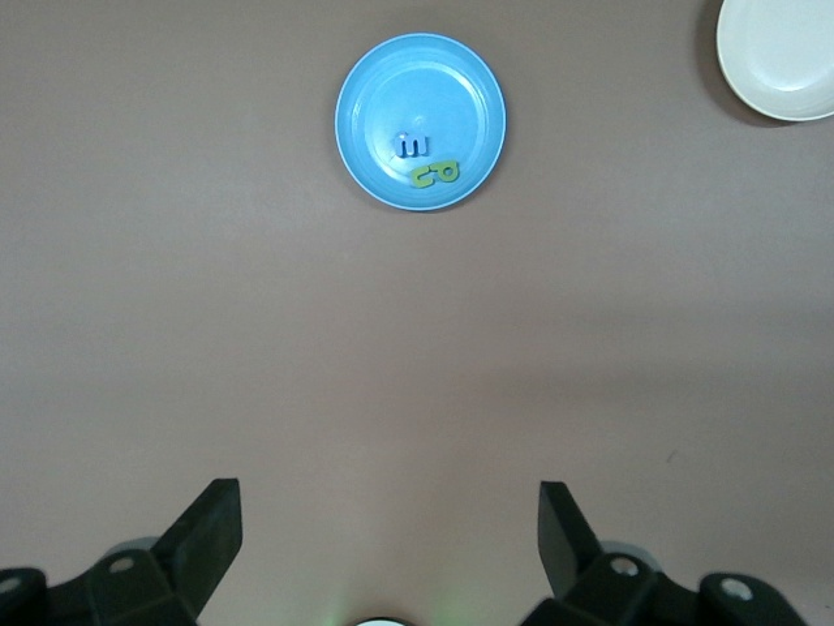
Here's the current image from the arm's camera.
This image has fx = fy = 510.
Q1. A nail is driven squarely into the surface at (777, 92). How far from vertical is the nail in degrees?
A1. 10

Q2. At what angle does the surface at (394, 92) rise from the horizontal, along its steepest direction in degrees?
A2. 4

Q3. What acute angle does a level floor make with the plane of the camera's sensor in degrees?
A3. 8

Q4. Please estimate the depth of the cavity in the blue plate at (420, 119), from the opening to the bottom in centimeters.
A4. 1.7

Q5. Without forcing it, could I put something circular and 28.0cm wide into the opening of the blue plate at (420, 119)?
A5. No.

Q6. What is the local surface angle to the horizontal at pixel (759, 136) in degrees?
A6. 0

